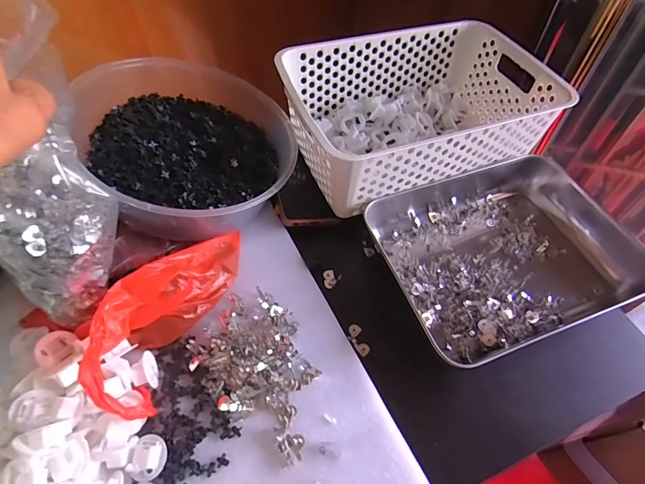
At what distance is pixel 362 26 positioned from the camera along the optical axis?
1178 millimetres

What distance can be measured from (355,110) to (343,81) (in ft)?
0.139

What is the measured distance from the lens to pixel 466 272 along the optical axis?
414mm

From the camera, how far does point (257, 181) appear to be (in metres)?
0.421

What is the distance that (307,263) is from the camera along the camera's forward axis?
419mm

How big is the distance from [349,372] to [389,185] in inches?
7.88

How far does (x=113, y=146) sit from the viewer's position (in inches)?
15.65

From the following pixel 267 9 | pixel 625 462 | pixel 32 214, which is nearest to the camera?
pixel 32 214

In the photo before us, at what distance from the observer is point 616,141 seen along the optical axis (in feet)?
2.260

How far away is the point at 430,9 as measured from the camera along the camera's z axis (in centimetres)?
94.3

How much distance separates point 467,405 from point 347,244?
20.4cm

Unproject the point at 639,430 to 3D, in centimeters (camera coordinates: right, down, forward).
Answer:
(31.5, 18.7, 37.2)

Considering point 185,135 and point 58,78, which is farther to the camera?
point 185,135

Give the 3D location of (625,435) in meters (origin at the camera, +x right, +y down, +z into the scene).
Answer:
(0.314, 0.201, 0.388)

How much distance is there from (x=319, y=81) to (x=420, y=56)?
0.512 feet

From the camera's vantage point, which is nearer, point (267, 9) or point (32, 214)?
point (32, 214)

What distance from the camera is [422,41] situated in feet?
1.705

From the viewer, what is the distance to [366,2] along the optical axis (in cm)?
112.3

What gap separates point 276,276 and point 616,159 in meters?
0.710

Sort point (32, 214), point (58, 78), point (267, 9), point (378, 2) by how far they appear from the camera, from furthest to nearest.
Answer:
1. point (267, 9)
2. point (378, 2)
3. point (58, 78)
4. point (32, 214)

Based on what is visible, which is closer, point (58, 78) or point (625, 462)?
point (58, 78)

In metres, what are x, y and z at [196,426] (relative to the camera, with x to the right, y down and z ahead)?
(-0.108, 0.159, 0.323)

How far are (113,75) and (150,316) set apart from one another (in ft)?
0.913
